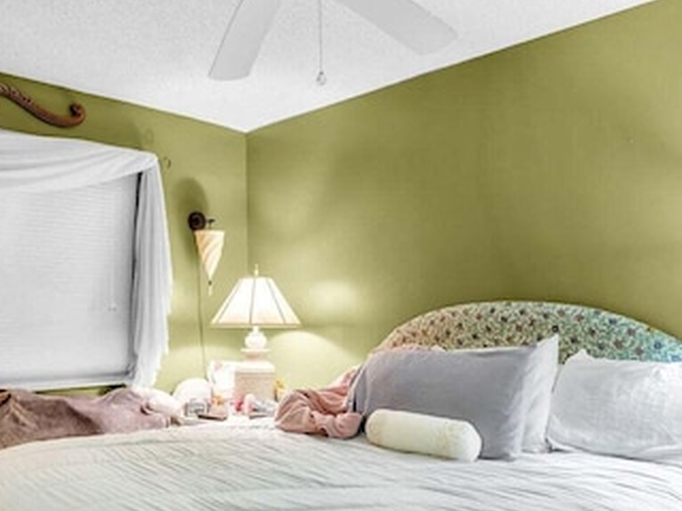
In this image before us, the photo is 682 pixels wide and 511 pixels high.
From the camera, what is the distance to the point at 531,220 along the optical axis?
3.12 meters

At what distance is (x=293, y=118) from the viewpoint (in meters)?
4.22

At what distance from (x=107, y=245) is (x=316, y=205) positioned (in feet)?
4.06

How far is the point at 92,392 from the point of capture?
361 cm

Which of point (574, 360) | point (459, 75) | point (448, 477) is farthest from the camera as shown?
point (459, 75)

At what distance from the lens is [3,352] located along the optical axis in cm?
331

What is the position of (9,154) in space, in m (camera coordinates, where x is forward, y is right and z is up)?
(3.30, -1.66, 0.50)

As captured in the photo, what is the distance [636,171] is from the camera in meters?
2.83

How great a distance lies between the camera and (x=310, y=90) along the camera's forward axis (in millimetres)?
3743

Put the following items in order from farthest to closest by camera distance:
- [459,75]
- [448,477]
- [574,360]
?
[459,75]
[574,360]
[448,477]

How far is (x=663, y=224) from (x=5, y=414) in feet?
9.70

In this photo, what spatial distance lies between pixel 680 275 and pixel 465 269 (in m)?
0.95

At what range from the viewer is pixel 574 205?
2997mm

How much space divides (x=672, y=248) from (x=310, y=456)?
5.35ft

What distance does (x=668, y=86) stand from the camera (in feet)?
9.11

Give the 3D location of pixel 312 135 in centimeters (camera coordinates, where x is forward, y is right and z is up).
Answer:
(410, -18, 71)

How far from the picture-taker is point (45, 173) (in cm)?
340

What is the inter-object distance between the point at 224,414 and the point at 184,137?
1758mm

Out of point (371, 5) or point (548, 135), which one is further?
point (548, 135)

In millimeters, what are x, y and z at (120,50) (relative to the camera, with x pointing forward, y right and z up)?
(3112, -1020, 938)

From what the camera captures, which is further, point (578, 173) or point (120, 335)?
point (120, 335)

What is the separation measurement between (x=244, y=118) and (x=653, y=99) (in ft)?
7.63

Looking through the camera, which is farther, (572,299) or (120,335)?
(120,335)
